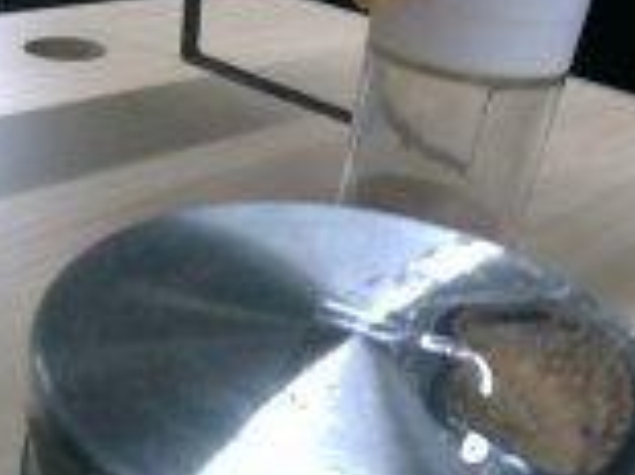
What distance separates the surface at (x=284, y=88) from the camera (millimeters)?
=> 482 millimeters
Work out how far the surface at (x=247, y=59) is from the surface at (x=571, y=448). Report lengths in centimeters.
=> 48.8 centimeters
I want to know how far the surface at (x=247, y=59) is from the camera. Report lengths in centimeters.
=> 53.6 centimeters
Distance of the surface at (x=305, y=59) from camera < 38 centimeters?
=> No
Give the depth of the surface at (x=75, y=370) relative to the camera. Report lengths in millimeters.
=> 65 millimeters
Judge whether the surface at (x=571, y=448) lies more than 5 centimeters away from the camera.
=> Yes
